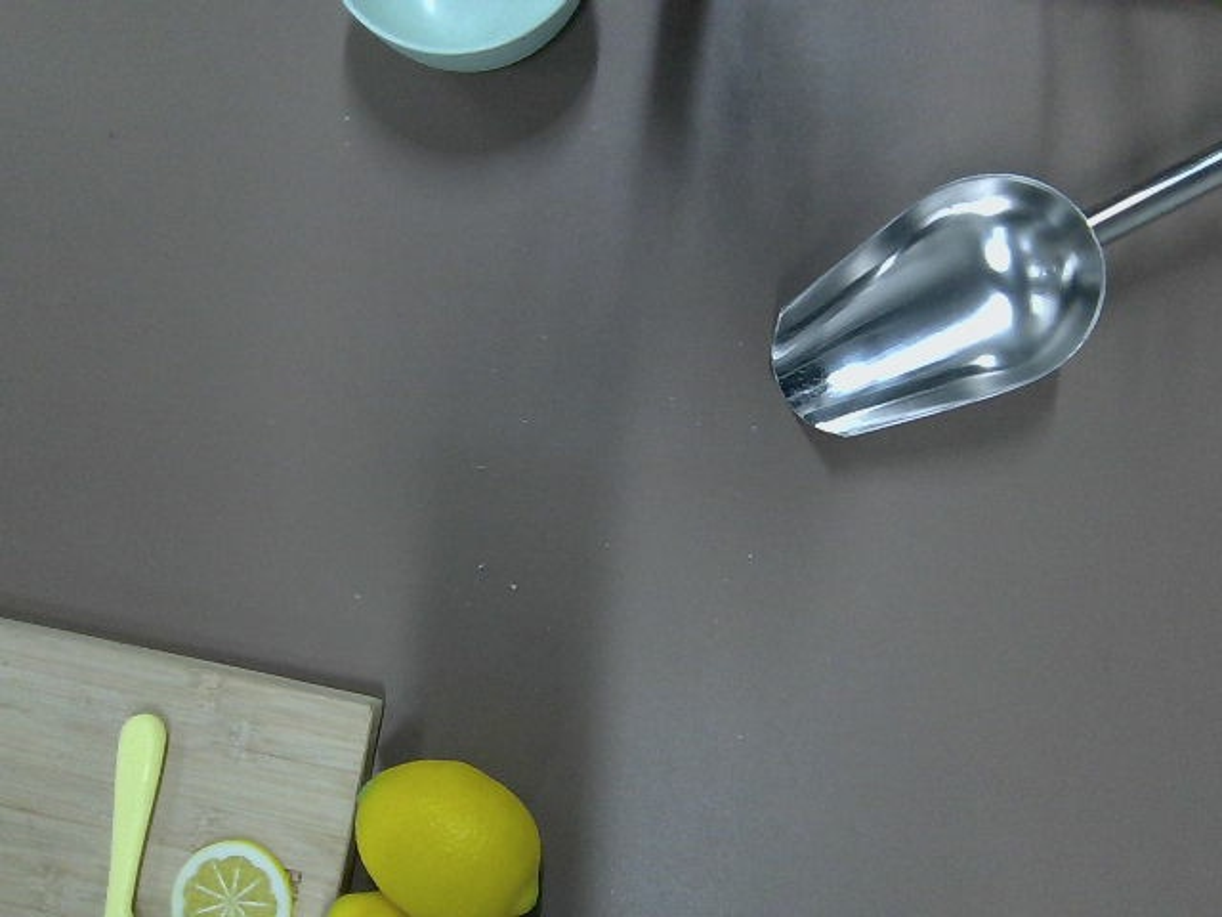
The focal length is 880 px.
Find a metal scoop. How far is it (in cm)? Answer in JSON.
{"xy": [969, 297], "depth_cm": 40.8}
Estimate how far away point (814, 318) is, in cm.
41.8
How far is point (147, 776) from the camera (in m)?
0.423
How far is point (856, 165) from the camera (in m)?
0.443
